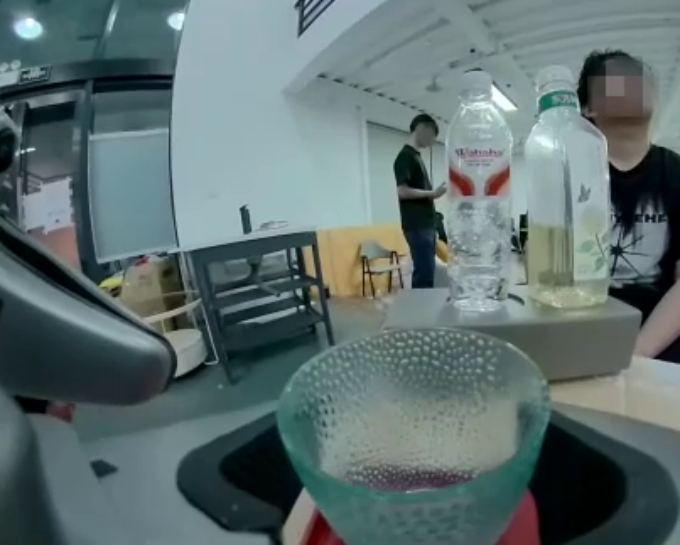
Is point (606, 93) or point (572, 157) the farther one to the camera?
point (606, 93)

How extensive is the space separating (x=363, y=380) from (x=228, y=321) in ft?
6.905

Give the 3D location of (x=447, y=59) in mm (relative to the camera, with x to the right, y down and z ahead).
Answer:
(998, -2336, 2107)

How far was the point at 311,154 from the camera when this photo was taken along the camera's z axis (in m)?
2.929

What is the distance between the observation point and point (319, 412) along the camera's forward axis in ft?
0.339

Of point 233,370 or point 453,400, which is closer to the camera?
point 453,400

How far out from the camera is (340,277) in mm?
3272

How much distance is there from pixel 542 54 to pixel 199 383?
13.450 feet

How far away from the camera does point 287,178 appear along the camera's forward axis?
9.351ft

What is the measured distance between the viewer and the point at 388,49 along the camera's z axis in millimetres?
2087

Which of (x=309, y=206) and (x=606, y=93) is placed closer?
(x=606, y=93)

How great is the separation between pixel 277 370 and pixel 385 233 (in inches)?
96.53

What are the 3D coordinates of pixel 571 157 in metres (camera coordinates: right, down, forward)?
(0.185, -0.101, 0.143)

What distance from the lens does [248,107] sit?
2488 millimetres

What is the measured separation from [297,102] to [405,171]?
1.953 m

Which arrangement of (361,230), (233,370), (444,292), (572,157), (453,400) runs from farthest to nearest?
(361,230), (233,370), (444,292), (572,157), (453,400)

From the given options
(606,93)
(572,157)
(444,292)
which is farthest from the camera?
(606,93)

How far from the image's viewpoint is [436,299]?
0.242m

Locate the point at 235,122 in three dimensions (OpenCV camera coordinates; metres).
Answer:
(-1.140, -1.498, 2.463)

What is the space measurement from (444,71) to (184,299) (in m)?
3.560

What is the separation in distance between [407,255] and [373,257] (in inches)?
27.18

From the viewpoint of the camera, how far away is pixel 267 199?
279.0 cm

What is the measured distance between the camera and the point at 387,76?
2632 mm
